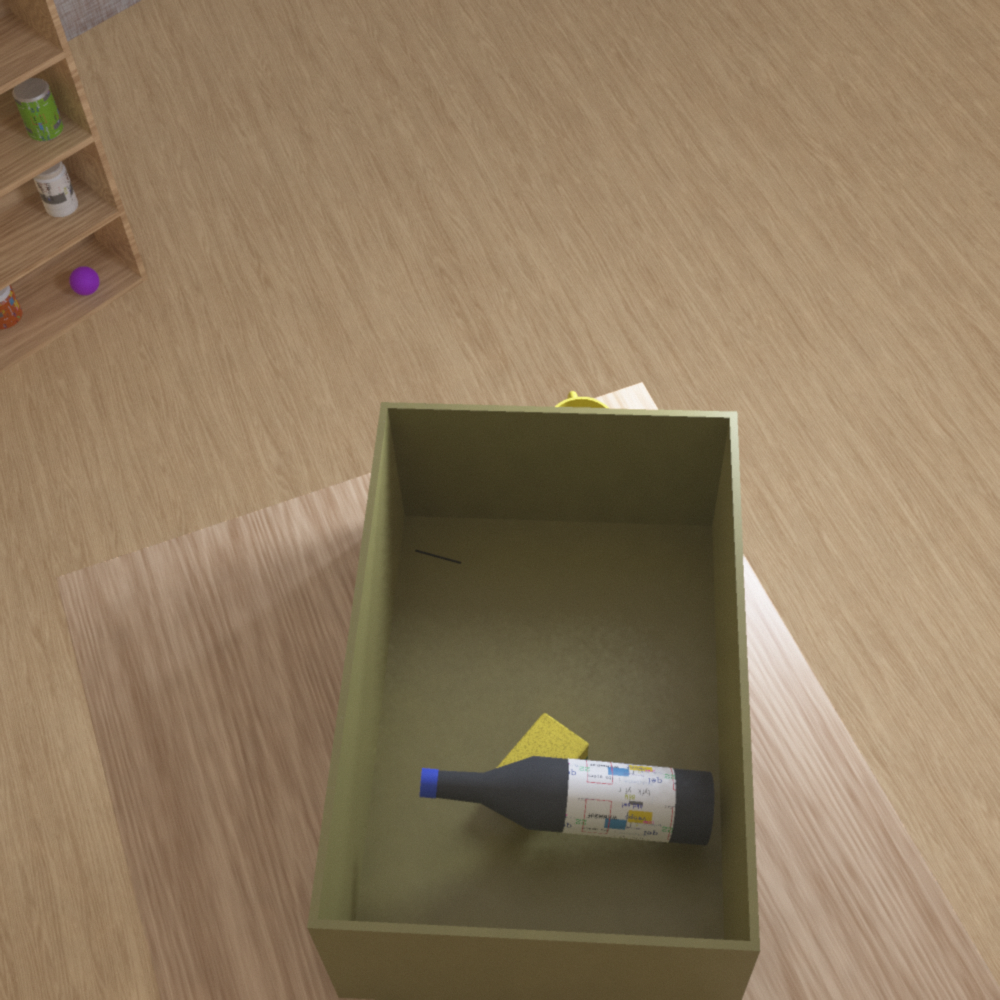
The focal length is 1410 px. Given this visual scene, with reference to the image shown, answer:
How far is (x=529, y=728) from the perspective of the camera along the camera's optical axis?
160.1cm

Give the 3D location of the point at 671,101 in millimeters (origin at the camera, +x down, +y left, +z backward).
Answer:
(-1021, -439, -3620)

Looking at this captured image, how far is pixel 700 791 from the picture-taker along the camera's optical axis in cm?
144.9

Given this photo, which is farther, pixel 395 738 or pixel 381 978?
pixel 395 738

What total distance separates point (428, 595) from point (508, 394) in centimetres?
142.8

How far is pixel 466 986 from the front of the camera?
1378mm

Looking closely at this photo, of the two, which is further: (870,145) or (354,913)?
(870,145)

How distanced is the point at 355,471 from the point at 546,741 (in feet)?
4.954

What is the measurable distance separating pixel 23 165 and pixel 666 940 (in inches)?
89.97

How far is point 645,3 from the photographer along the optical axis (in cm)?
385.4

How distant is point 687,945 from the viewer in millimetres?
1239

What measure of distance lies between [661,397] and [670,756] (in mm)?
1585

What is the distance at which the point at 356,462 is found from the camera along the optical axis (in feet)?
9.827

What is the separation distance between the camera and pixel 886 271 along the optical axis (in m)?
3.258

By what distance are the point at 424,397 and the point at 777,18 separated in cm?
157.3

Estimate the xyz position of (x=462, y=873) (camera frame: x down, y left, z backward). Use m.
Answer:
(0.398, 0.040, -1.507)

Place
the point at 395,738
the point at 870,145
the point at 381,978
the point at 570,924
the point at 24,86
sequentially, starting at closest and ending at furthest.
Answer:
the point at 381,978 → the point at 570,924 → the point at 395,738 → the point at 24,86 → the point at 870,145

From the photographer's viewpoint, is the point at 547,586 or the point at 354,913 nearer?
the point at 354,913

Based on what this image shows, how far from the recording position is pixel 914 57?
3687 mm

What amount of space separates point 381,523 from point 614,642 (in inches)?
12.32

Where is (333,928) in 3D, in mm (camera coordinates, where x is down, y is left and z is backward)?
(381, 148, -1258)

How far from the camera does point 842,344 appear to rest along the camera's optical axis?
313.6 cm

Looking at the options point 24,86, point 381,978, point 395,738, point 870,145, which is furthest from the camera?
point 870,145
